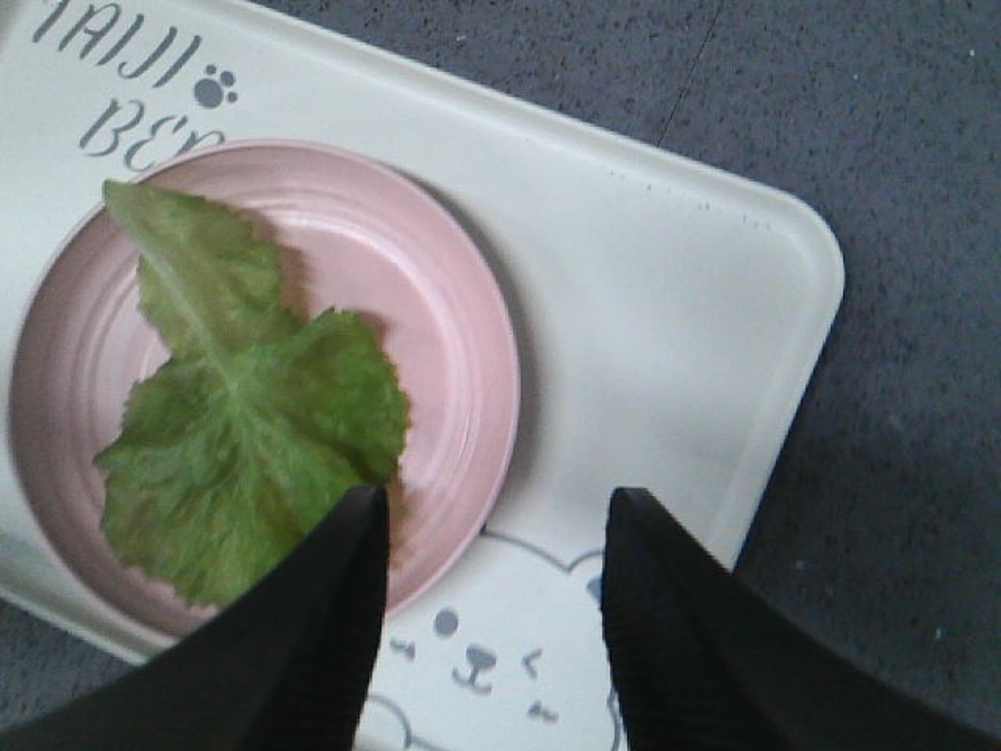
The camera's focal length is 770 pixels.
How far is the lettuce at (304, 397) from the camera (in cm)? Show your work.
True size ≈ 10.4 cm
Opposite edges: (132, 392), (406, 400)
Size in pixels = √((406 − 132)² + (400 − 392)²) = 274 px
Depth = focal length × true size ÷ size in pixels = 770 × 10.4 ÷ 274 = 29.2 cm
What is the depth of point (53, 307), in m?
0.310
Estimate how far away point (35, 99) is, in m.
0.338
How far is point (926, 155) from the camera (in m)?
0.309
